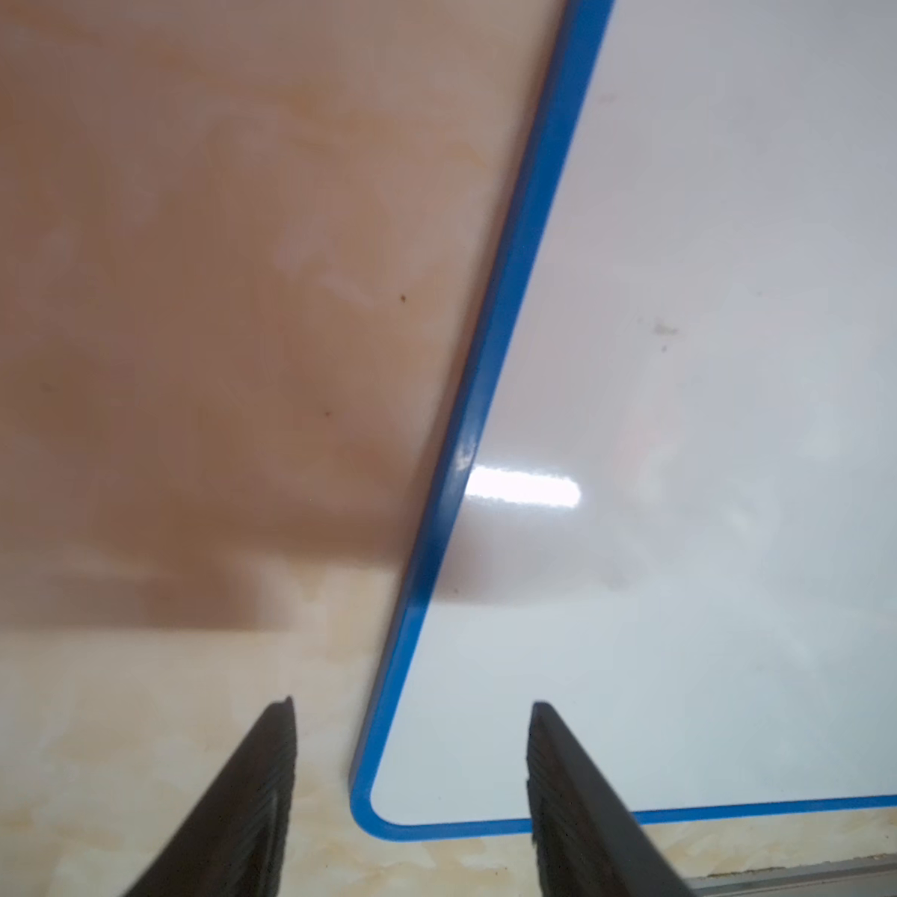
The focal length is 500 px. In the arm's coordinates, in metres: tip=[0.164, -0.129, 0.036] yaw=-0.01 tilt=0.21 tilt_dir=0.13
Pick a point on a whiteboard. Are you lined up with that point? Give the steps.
Whiteboard: at (791, 389)
Spot straight below the gripper: (395, 635)
Offset right in the image ≈ 0.085 m
Offset up in the image ≈ 0.051 m
Image right, in the arm's axes = (cos(yaw), sin(yaw)) = (cos(-0.01), sin(-0.01)) = (1.000, -0.010)
Image up, in the arm's axes = (-sin(yaw), cos(yaw)) = (0.010, 1.000)
Move = offset right * image right + offset up * image up = 0.085 * (1.000, -0.010) + 0.051 * (0.010, 1.000) = (0.086, 0.050) m
Target = tip + move = (0.164, -0.129) + (0.086, 0.050) = (0.250, -0.079) m
Distance to move = sqrt(0.086^2 + 0.050^2) = 0.099 m
Lined up (within 0.02 m)? 0.099 >= 0.02, so no
